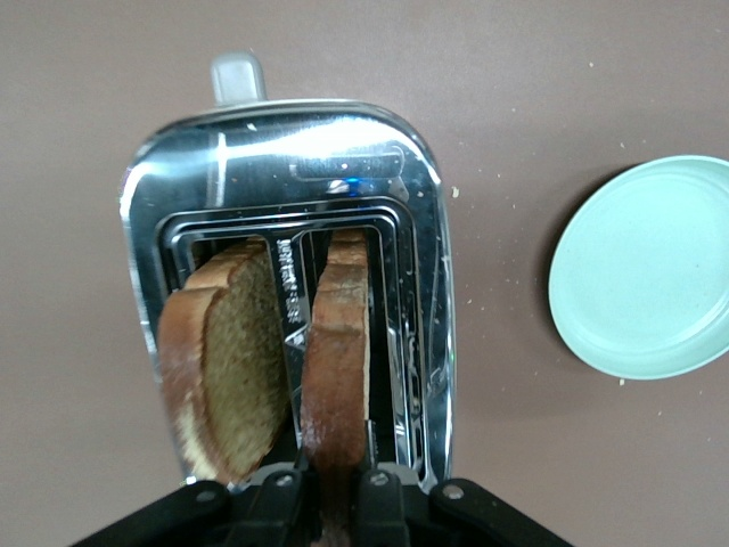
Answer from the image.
As the crow flies, the mint-green plate at (649,268) to the upright slice at (340,354) is 0.37 metres.
The range from the camera to the point at (519,416) is 0.44 metres.
distance from the point at (340,116) to the point at (54,113) is roughly 0.30 metres
The range from the camera to the upright slice at (340,354) is 0.13 metres.
From the lens, the mint-green plate at (649,268) is about 0.39 metres away.
The point at (686,81) sits 0.35 metres from the camera.
Between the point at (54,113) and the point at (136,480), the one that comes first in depth is the point at (54,113).
The straight-line distance between the point at (686,81) and the point at (519,416) is 0.33 metres.
